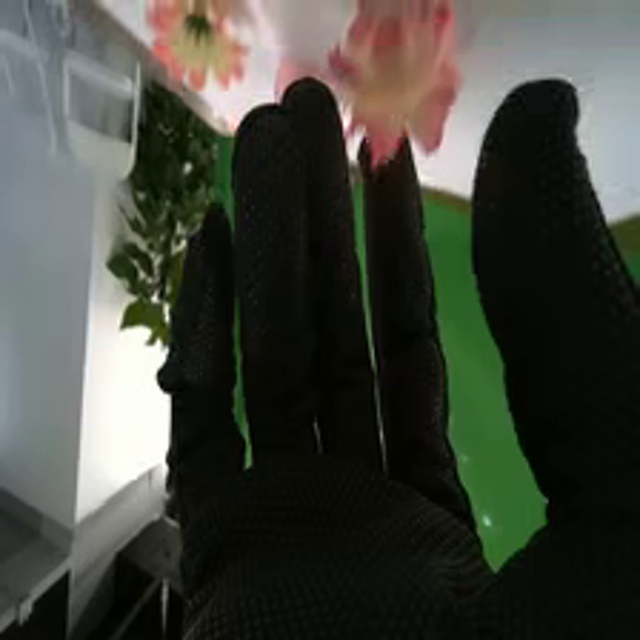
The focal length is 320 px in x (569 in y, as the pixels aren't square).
Input: Is the camera closer to the point at (467, 444) than to the point at (78, 490)?
Output: yes
Input: In this photo, does the point at (78, 370) lie less than 100 centimetres from the point the shot was taken from?
Output: no
Input: distance from the point at (167, 292) to the point at (92, 324) (centimeters)? No need to be exact. Leave out the unit.
Output: 55
Input: Estimate how far from the lens the point at (155, 212) is. Give it in centimeters. No need to be exact. Leave out the unit.
Output: 254
Input: How far from the camera would you say the point at (132, 158) is (centimeters)? No need to be exact. Leave out the unit.
Output: 233
Input: How far does the point at (92, 324) lie from the point of view of this shot (centimeters)? No need to be exact. Leave out the unit.
Output: 247
Input: The point at (167, 292): less than 400 centimetres from camera?
Output: yes
Input: What's the length of the vector from the point at (78, 490) to the point at (78, 370) (centimeters)? No need to be exact. Leave out the unit.
Output: 55
